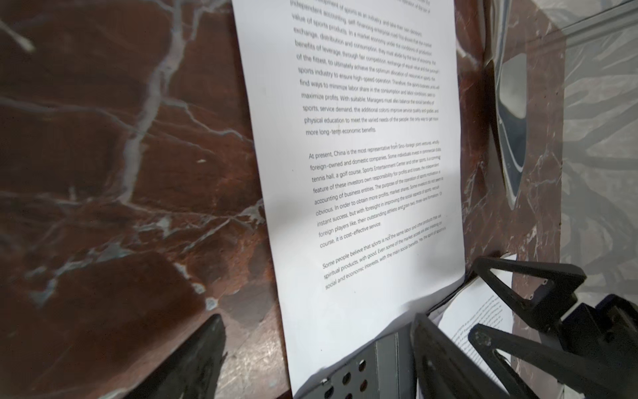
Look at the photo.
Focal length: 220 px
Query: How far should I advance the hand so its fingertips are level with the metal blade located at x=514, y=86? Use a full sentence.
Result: The gripper's remaining advance to be level with the metal blade located at x=514, y=86 is 8.4 in.
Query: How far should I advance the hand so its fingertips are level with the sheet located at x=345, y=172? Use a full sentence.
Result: The gripper's remaining advance to be level with the sheet located at x=345, y=172 is 3.0 in.
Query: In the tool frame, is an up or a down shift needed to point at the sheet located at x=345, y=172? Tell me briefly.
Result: It's up in the gripper's frame.
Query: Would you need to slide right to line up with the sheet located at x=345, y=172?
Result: Yes
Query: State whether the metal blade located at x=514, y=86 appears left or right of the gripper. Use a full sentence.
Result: To grasp the metal blade located at x=514, y=86, the jaws have to slide right.
